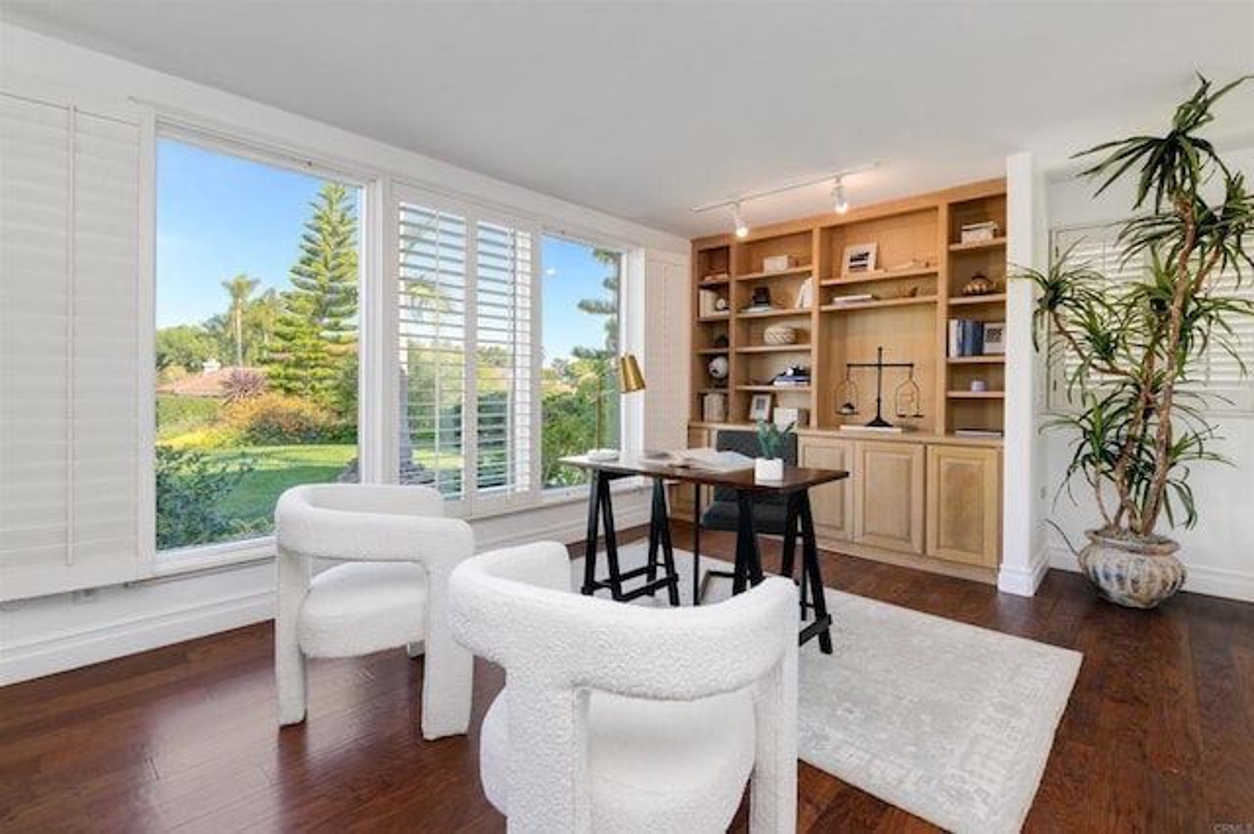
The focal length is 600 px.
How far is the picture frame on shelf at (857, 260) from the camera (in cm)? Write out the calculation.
Edge pixels: (842, 258), (877, 258)
Actual size ≈ 25.8 cm
Size in the image = 877 - 842 = 35 px
Distance = focal length × actual size / size in the image = 600 × 25.8 / 35 = 442.3 cm
